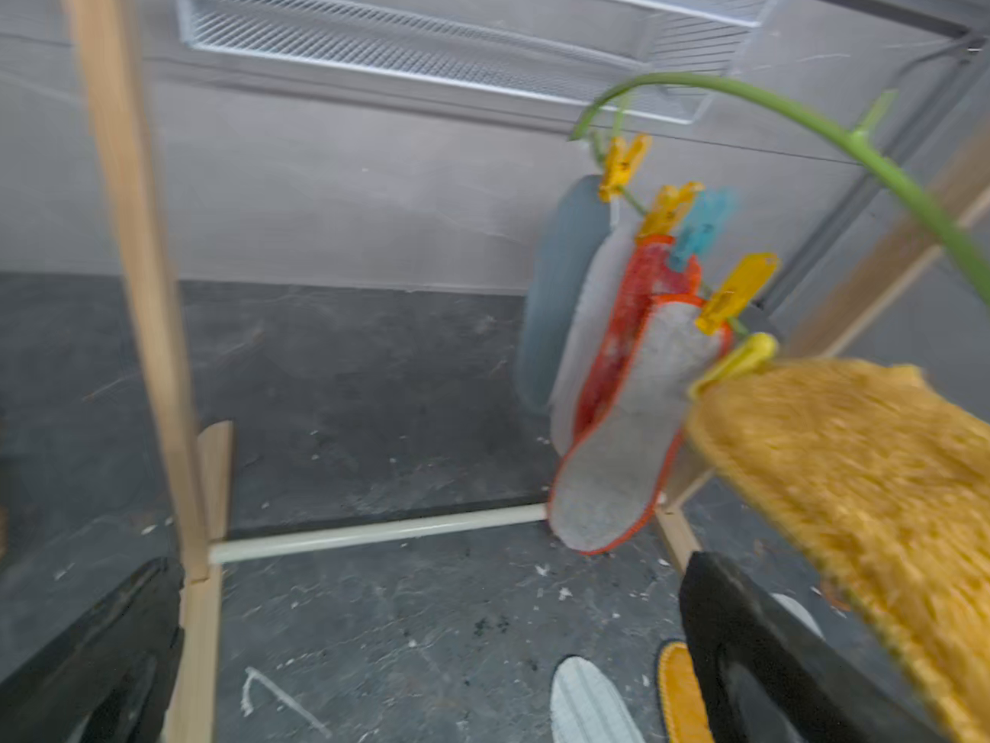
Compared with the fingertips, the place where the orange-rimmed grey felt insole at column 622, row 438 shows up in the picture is higher.
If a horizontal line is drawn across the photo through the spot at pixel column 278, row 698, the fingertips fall above it.
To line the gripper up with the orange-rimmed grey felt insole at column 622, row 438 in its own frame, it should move 0.141 metres to the right and 0.167 metres down.
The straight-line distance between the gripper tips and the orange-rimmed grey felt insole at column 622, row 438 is 0.323 metres.
